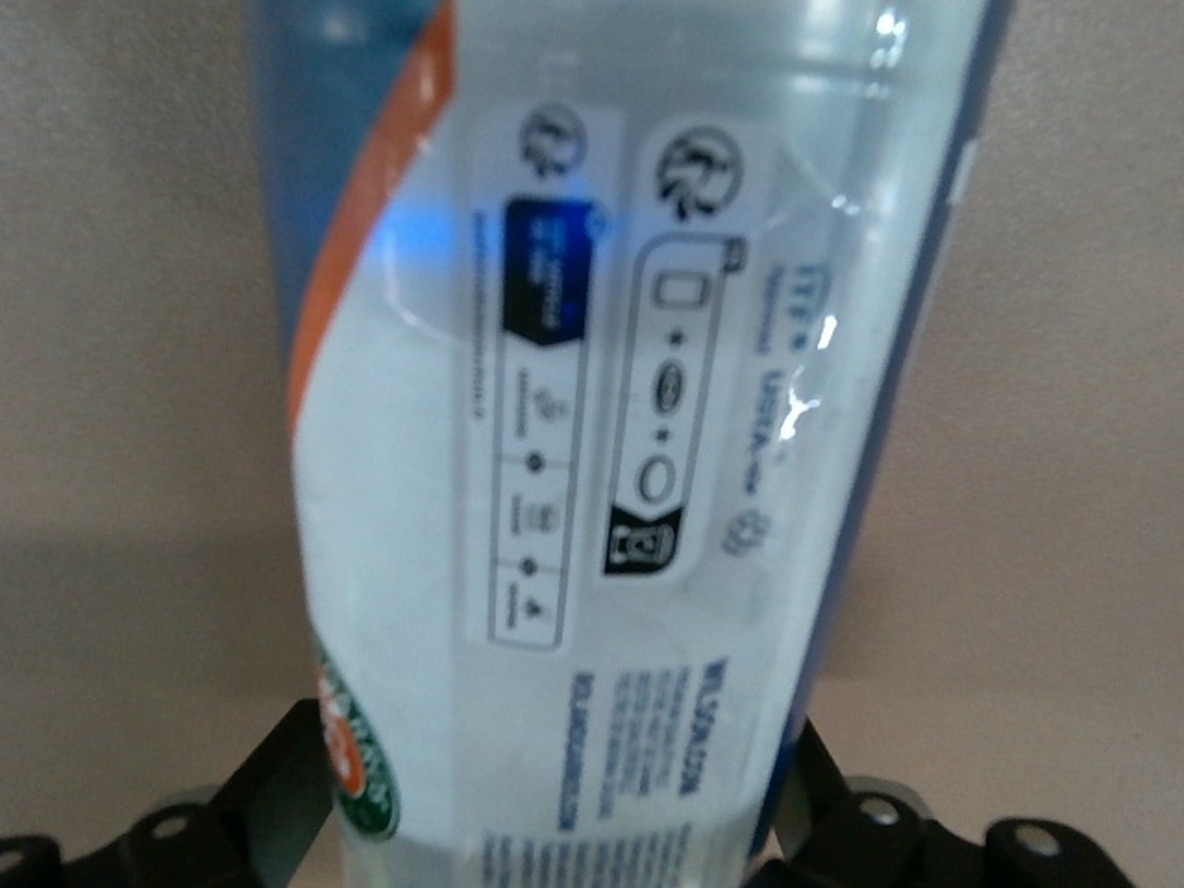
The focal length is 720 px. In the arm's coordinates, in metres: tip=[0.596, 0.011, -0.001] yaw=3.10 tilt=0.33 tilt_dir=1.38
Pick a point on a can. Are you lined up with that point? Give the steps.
Can: pixel (609, 428)
Spot straight below the gripper: (549, 707)
Gap right in the image ~ 0.015 m
Gap up in the image ~ 0.096 m
Image right, in the arm's axes = (cos(yaw), sin(yaw)) = (cos(3.10), sin(3.10)) = (-0.999, 0.042)
Image up, in the arm's axes = (-sin(yaw), cos(yaw)) = (-0.042, -0.999)
Move = gap right * image right + gap up * image up = 0.015 * (-0.999, 0.042) + 0.096 * (-0.042, -0.999) = (-0.019, -0.095) m
New position = tip + move = (0.596, 0.011) + (-0.019, -0.095) = (0.577, -0.084) m
Length of the move = sqrt((-0.019)**2 + (-0.095)**2) = 0.097 m
Lined up (within 0.02 m)? 0.097 >= 0.02, so no
